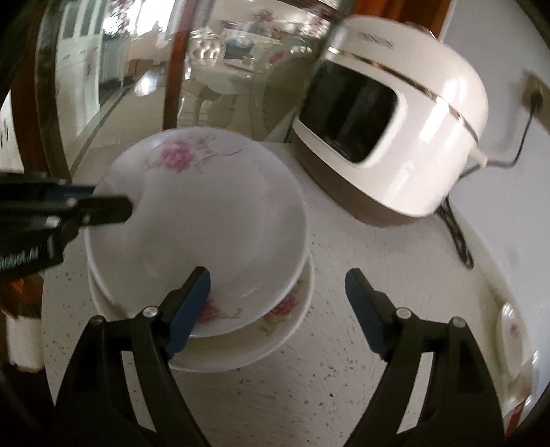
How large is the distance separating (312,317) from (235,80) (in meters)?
0.405

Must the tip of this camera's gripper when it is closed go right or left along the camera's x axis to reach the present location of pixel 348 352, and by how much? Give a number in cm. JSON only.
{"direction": "right", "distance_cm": 4.8}

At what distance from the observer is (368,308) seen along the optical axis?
0.261 feet

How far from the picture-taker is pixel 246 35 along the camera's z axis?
28.1 cm

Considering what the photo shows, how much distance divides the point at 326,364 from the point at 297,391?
27 millimetres

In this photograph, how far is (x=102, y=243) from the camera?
103mm

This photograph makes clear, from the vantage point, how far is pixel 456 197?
301mm

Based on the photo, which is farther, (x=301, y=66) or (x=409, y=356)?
(x=301, y=66)

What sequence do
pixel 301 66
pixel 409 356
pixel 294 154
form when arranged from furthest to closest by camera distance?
1. pixel 301 66
2. pixel 294 154
3. pixel 409 356

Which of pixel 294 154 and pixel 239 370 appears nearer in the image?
pixel 239 370

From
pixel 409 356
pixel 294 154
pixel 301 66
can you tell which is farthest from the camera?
pixel 301 66

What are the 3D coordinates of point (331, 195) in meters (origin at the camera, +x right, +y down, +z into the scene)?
(0.061, -0.023, 0.234)

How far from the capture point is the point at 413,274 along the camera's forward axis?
189 millimetres

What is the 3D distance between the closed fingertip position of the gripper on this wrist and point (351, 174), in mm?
114

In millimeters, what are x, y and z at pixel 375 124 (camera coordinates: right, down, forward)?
(80, -75, 149)

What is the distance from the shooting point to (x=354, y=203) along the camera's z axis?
20.7 centimetres

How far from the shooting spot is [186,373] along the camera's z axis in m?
0.086

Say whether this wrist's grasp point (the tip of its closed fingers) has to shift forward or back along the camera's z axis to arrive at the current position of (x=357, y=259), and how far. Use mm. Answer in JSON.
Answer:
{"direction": "forward", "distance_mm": 54}

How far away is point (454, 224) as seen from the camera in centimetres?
28.6

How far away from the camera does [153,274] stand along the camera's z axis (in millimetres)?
117

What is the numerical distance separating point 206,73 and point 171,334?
402mm

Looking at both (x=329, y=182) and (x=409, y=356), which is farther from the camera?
(x=329, y=182)

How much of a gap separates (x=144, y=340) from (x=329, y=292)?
5.17 inches

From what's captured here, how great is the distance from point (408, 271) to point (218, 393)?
8.09 inches

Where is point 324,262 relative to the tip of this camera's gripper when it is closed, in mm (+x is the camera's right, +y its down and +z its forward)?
(37, 2, 41)

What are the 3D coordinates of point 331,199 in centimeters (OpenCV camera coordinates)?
(6.1, -1.8, 23.5)

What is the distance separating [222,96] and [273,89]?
0.110m
